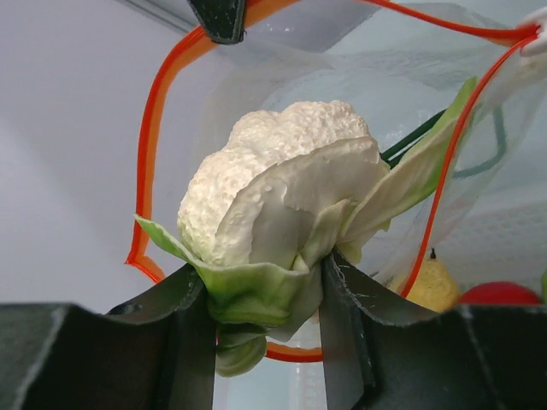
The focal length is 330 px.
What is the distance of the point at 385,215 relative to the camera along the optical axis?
0.12 m

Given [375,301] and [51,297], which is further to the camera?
[51,297]

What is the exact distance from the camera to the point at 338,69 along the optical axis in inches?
25.23

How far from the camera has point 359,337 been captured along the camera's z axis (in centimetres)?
6.3

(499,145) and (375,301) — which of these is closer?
(375,301)

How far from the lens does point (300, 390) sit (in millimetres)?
366

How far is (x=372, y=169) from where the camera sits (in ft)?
0.38

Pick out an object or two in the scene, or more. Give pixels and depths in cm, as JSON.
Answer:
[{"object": "lemon", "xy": [432, 286], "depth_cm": 29.9}]

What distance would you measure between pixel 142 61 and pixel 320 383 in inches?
28.05

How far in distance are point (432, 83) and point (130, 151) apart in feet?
1.84

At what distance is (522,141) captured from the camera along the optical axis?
1.093 ft

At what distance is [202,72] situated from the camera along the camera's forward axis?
0.81m

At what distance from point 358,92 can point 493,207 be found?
1.225ft

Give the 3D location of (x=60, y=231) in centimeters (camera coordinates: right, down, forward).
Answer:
(-38.2, 5.7, 58.2)

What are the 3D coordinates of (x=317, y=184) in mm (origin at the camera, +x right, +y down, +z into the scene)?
(13, -5, 104)

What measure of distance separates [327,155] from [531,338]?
0.263 feet

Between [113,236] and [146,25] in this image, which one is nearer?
[113,236]

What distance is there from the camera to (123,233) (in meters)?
0.64
